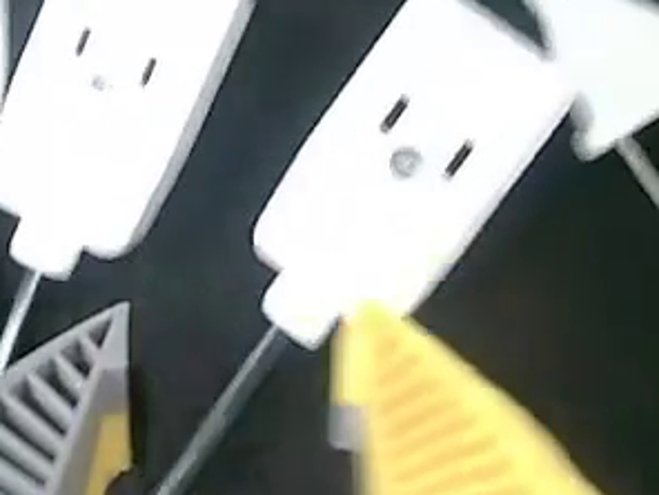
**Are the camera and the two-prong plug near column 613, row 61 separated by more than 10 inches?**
no

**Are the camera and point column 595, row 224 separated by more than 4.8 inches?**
yes

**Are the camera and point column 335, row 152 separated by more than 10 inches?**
no

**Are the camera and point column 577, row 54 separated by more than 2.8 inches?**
yes

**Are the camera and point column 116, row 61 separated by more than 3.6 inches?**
yes

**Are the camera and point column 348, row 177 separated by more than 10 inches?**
no

